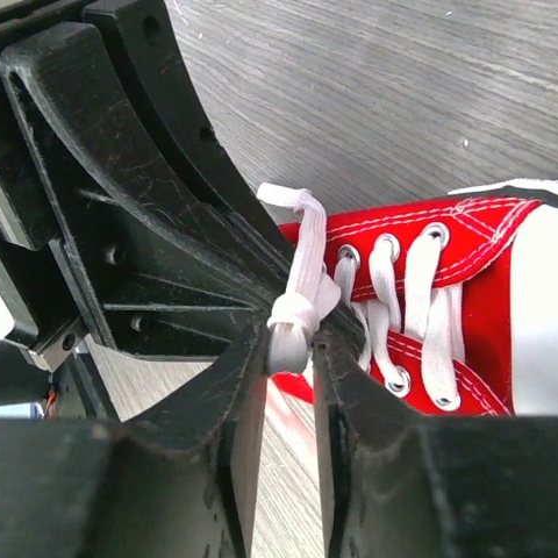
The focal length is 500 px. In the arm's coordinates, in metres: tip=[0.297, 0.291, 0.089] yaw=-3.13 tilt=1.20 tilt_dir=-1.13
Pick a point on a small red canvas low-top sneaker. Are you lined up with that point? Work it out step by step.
Small red canvas low-top sneaker: at (550, 297)
Going straight down, the gripper lands at: (426, 341)
Offset right in the image ~ 0.065 m
Offset up in the image ~ 0.010 m
Image right, in the arm's axes = (cos(yaw), sin(yaw)) = (cos(-3.13), sin(-3.13)) = (-1.000, -0.012)
Image up, in the arm's axes = (-sin(yaw), cos(yaw)) = (0.012, -1.000)
Move = offset right * image right + offset up * image up = 0.065 * (-1.000, -0.012) + 0.010 * (0.012, -1.000) = (-0.065, -0.011) m
Goal = tip + move = (0.297, 0.291) + (-0.065, -0.011) = (0.232, 0.280) m
Length of the move = sqrt((-0.065)**2 + (-0.011)**2) = 0.066 m
Lined up (within 0.02 m)? 0.066 >= 0.02, so no
